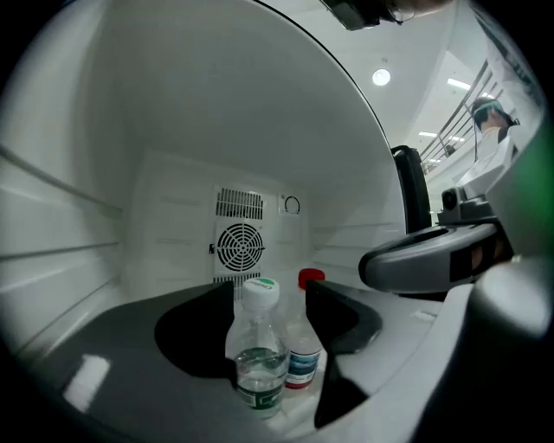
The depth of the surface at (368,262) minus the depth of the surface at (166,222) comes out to -8.2 centimeters.
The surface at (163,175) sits 15.7 centimeters from the camera.
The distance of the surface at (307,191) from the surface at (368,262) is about 26.1 centimeters.
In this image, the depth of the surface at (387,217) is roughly 17.9 centimeters.
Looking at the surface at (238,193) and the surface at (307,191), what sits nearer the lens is the surface at (238,193).
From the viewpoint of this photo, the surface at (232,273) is 20.0 centimeters away.
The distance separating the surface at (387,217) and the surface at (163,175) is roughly 36.2 centimeters.
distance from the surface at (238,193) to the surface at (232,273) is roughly 13.8 centimeters
